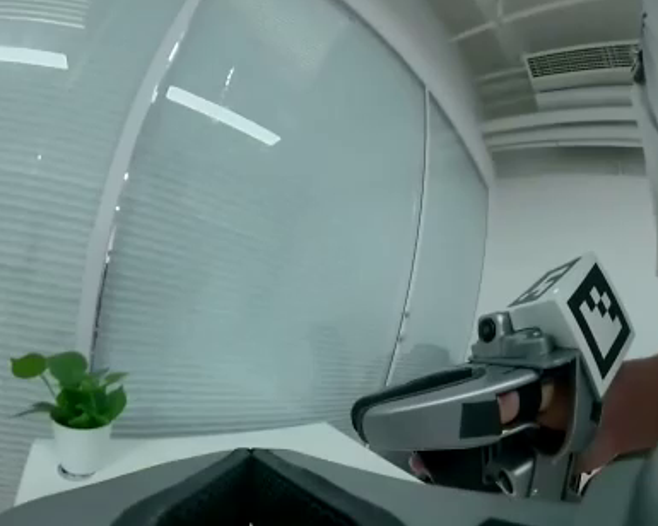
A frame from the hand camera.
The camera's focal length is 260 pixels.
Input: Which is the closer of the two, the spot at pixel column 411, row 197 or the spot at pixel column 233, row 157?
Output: The spot at pixel column 233, row 157
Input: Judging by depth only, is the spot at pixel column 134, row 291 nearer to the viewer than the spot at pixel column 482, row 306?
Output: Yes
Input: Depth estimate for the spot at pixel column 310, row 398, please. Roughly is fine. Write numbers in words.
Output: Seventy-seven centimetres
